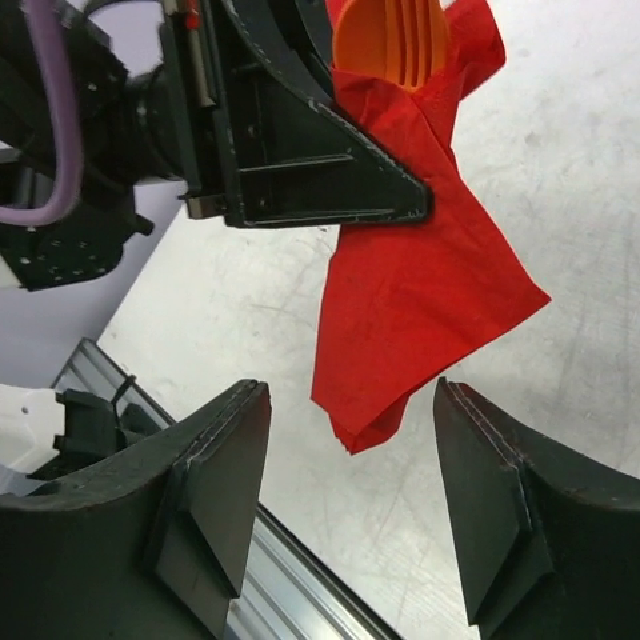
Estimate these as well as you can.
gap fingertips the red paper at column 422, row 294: 62 mm
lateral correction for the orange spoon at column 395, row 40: Right
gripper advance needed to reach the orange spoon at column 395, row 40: 105 mm
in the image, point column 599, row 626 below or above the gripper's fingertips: Below
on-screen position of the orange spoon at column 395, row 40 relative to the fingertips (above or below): Above
